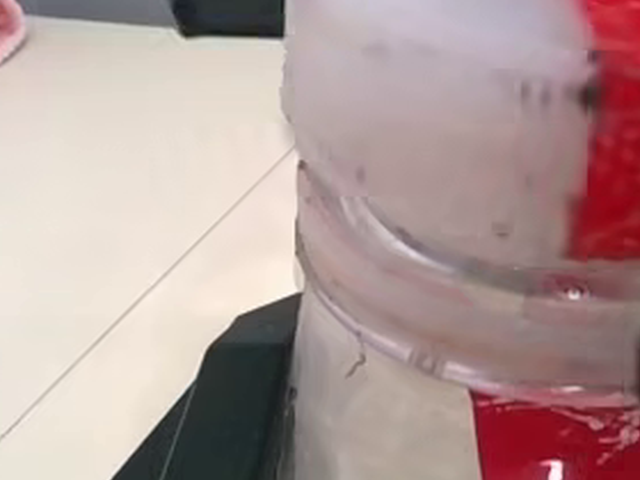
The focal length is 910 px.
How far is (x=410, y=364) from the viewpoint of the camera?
0.063 m

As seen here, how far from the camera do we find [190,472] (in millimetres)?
66

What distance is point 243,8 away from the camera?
8.3 cm

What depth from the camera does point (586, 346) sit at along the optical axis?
0.058 metres

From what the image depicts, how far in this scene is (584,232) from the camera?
0.053 metres

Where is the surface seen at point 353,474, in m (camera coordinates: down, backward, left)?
(0.016, -0.063, -0.002)

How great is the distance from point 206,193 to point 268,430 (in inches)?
15.34

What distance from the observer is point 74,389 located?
33.1cm

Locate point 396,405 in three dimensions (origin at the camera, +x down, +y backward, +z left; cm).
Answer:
(1.2, -6.3, -0.5)

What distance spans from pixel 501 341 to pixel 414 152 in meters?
0.015

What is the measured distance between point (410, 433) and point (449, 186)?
0.74 inches

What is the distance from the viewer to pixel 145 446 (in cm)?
7.0

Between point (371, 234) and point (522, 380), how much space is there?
1.4 centimetres

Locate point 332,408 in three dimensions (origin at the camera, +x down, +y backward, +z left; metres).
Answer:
(0.012, -0.065, -0.001)

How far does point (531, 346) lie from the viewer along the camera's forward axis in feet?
0.193

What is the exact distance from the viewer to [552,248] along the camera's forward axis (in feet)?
0.180
